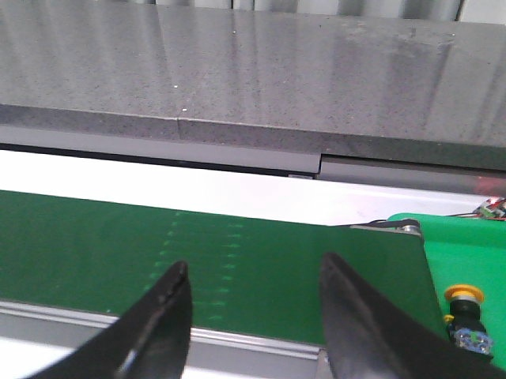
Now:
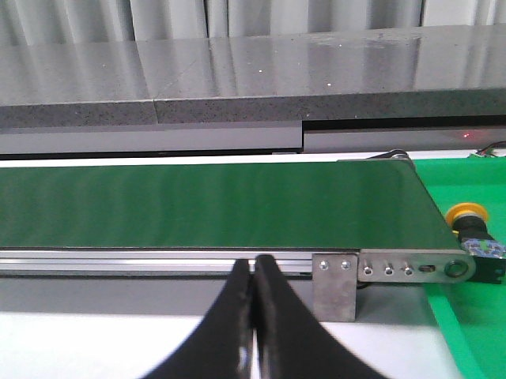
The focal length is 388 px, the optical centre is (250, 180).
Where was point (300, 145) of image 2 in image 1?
[316, 171]
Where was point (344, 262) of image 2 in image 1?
hidden
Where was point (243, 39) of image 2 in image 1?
[269, 17]
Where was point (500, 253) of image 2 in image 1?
[486, 348]
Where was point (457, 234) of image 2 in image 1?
[451, 319]
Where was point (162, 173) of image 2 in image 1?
[186, 223]
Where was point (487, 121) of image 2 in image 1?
[503, 171]
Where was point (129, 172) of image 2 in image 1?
[155, 218]
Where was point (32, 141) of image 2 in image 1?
[57, 139]
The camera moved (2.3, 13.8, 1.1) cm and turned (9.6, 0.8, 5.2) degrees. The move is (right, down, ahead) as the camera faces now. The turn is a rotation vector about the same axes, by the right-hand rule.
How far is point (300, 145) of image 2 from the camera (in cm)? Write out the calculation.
Match in image 1: (316, 171)
Lens distortion: small
Without the rotation = (316, 171) rotated by (-9.6, -0.8, -5.2) degrees = (313, 230)
Disparity in y = 230 - 145 = 85 px
Pixels from centre = 230 - 180 = 50 px
Depth = (focal length * move down - pixels from centre * move ahead) / disparity = (388 * 13.8 - 50 * 1.1) / 85 = (5354.4 - 55) / 85 = 5299.4 / 85 = 62.3 cm
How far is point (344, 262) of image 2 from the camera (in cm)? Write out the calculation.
Match in image 1: hidden, so can't triangulate
Estimated depth: about 29.4 cm
